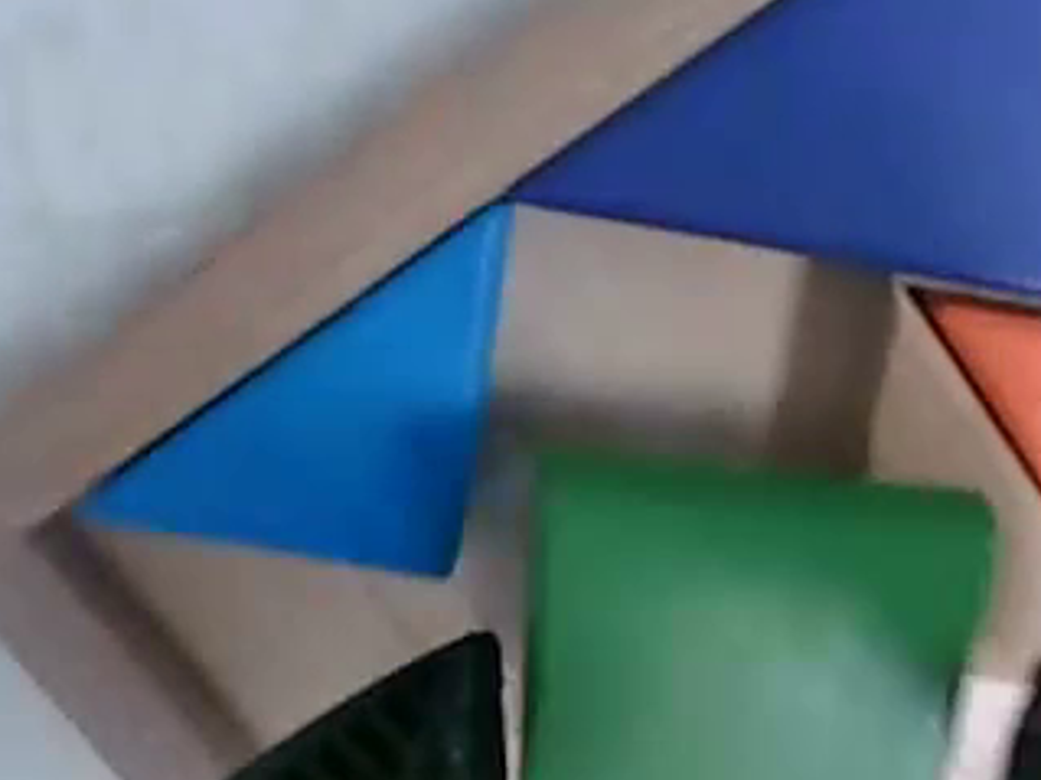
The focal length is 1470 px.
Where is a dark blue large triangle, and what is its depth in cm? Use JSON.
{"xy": [928, 128], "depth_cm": 11.6}
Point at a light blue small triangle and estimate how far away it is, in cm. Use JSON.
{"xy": [341, 438], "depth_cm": 12.6}
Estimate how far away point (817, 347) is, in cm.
13.0
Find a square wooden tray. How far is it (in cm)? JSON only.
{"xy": [341, 262], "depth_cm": 12.2}
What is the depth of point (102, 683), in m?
0.137
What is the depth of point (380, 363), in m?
0.124
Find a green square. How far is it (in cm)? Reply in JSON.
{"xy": [748, 651], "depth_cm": 11.8}
